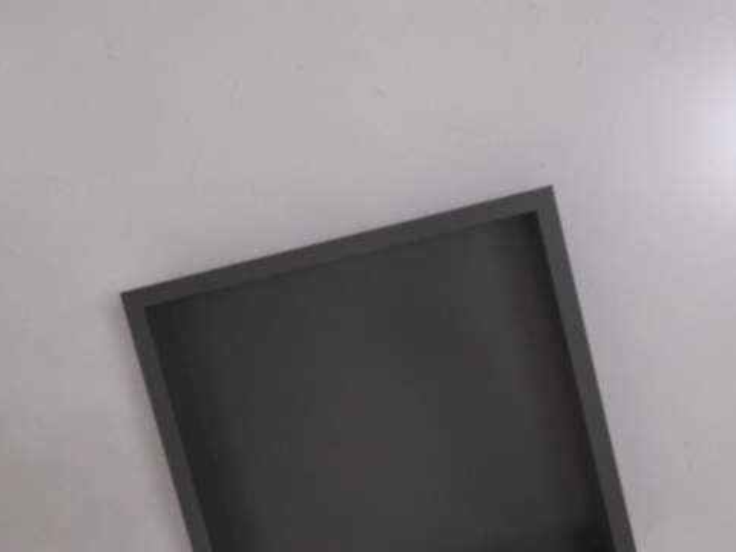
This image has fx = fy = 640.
Estimate how far from the lens the tray @ (387, 393) is. Use centimeters. 24.4
Can you tell how far the spot at pixel (690, 183) is from the camera? Use centimeters. 22.9
Give the 3D distance separating the spot at pixel (6, 497) and the tray @ (387, 393). Use centimeters. 16.0
Report the depth value at the spot at pixel (6, 497). Use centimeters. 26.7
Checking: how far is the spot at pixel (264, 46) from my camera right now? Use centimeters. 24.1
What is the distance between the camera and the spot at pixel (209, 528)? Use centimeters. 23.6
From the viewpoint of this shot, is the spot at pixel (635, 190) under 30 cm away? (yes/no) yes
